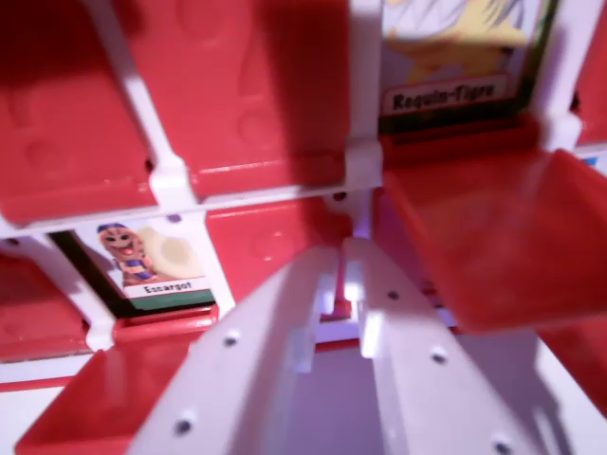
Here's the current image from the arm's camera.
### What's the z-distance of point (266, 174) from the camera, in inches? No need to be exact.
4 inches.

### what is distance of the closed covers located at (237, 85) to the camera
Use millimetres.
89 millimetres.

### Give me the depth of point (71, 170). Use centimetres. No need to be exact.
10 centimetres.

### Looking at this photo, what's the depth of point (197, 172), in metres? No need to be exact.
0.10 metres.

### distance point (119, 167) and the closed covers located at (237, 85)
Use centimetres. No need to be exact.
5 centimetres.

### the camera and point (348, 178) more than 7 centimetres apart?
Yes.

